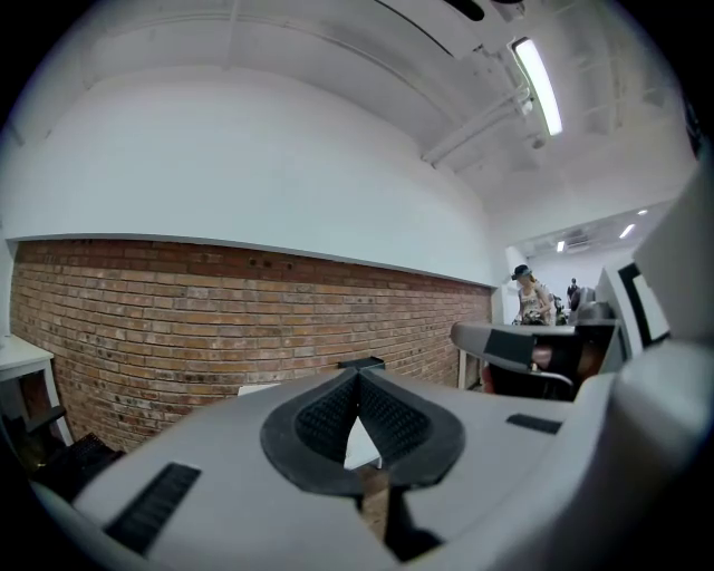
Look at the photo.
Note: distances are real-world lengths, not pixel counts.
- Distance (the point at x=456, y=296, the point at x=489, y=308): 1.163 m
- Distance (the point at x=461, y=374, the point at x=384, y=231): 1.774 m
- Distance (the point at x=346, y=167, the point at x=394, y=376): 1.263 m
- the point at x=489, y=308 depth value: 2.300 m
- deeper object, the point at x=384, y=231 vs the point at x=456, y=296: the point at x=456, y=296
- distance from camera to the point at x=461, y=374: 1.607 m
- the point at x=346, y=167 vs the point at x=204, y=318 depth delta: 0.369 m
